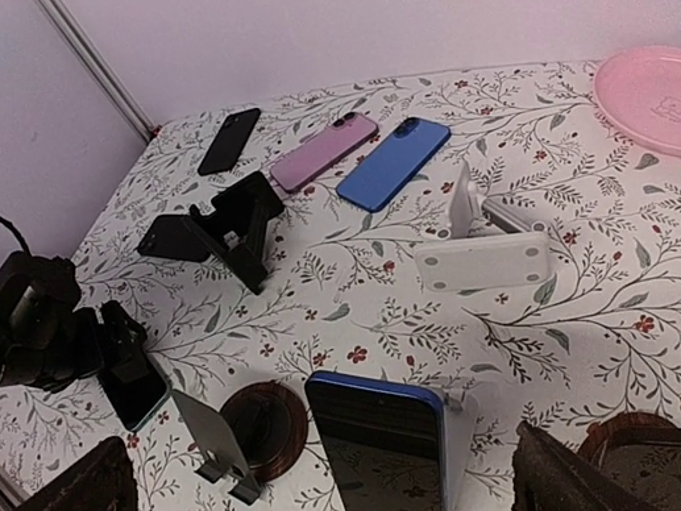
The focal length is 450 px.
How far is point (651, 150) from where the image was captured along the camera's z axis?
1.255 ft

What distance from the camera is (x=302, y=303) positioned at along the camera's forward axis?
0.44m

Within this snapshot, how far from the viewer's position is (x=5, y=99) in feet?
1.96

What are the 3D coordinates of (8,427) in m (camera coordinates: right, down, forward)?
(-0.469, 0.254, 0.486)

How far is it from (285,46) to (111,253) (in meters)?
0.42

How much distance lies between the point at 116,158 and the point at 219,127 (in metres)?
0.27

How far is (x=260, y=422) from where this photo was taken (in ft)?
1.17

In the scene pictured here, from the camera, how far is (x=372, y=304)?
0.41 metres

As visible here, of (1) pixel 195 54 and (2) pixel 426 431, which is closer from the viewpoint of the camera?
(2) pixel 426 431

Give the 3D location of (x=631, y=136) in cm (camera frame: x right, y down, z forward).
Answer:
(30.4, -11.9, 38.8)

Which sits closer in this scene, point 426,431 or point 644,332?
point 426,431

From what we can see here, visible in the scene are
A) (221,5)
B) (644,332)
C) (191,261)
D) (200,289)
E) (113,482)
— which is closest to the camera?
(113,482)

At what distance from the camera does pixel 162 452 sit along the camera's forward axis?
389 millimetres

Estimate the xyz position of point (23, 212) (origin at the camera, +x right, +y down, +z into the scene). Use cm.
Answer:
(-56.1, -7.0, 65.4)

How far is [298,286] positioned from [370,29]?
0.38 m

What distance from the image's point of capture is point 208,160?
67.2 cm

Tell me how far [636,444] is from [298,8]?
63.5 centimetres

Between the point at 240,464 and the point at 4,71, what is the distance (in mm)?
749

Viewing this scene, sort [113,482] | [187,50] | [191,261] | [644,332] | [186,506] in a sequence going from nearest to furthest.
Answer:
1. [113,482]
2. [644,332]
3. [186,506]
4. [191,261]
5. [187,50]

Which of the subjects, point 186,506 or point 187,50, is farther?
point 187,50

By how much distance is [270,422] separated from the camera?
358 mm

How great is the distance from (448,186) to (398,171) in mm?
61

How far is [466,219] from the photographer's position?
38.8 centimetres
